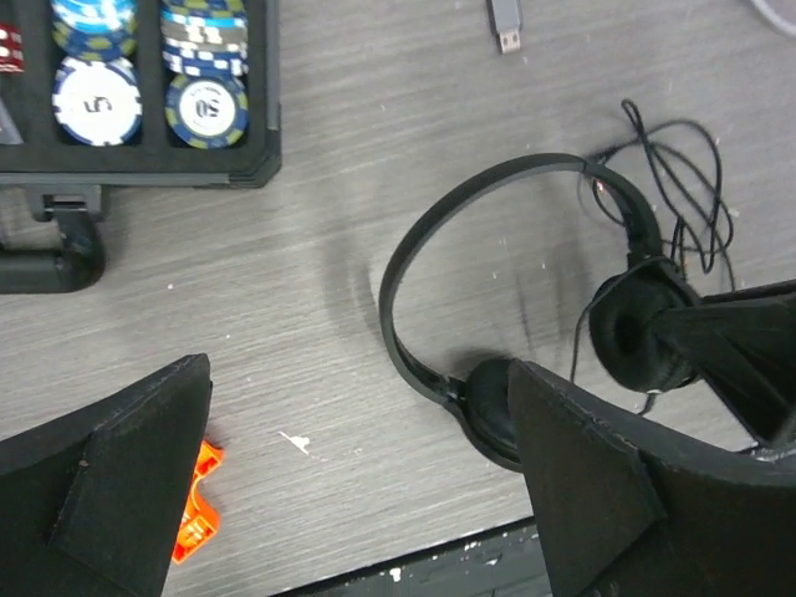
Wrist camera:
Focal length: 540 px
1. How far is the black headphones laterally from where the fingertips are? Give it in cm. Answer in JSON. Use signs: + is right.
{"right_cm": 15.3}
2. From the jaws, how far left or right is the black headband? Give it in cm. Answer in JSON. Count right as positive.
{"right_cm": 4.8}
3. How far ahead, along the approach direction, is the black headband from the gripper fingers? Give it in cm. Answer in JSON.
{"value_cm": 9.7}
4. How far forward until the jaws are level with the black headphones? Give it in cm. Answer in JSON.
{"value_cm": 10.6}
